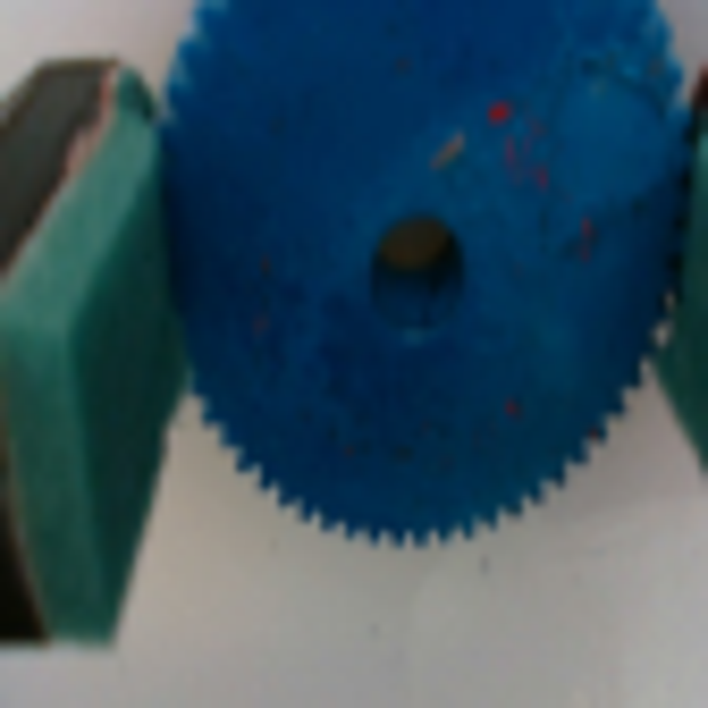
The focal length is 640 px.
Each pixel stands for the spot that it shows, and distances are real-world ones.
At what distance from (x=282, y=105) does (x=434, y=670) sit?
345 millimetres

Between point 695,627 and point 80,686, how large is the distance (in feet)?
1.276

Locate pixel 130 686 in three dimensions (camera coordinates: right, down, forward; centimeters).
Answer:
(-14.7, 21.5, 37.1)

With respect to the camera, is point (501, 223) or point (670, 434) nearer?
point (501, 223)

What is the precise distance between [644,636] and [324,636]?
0.186 m

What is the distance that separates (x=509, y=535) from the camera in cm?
32.2

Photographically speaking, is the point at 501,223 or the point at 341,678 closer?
the point at 501,223

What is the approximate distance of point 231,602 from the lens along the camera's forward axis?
346 millimetres

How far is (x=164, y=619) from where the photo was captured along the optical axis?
0.353 metres

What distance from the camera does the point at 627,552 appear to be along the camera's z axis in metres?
0.321

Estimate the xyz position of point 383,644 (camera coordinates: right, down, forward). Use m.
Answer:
(0.015, 0.167, 0.345)

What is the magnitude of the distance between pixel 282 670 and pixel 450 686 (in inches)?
3.99

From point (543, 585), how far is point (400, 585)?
0.079 m

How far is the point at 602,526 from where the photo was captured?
0.318m

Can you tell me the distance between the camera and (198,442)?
0.325m

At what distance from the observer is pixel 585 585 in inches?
12.91

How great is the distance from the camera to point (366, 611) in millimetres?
340

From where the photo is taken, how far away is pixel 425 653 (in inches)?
13.59

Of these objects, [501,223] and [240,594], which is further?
[240,594]

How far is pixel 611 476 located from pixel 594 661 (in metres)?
0.124

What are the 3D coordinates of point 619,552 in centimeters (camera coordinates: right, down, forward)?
(14.2, 10.7, 32.1)
